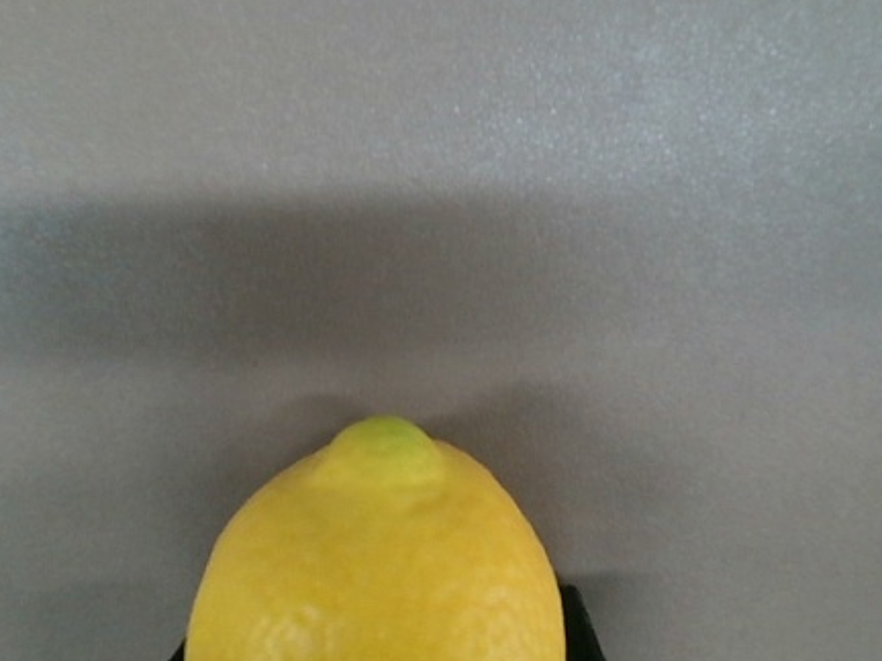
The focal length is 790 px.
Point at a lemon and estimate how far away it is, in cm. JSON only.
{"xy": [376, 639], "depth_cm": 10.5}
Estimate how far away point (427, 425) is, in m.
0.150
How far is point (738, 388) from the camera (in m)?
0.148
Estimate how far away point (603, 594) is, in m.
0.156
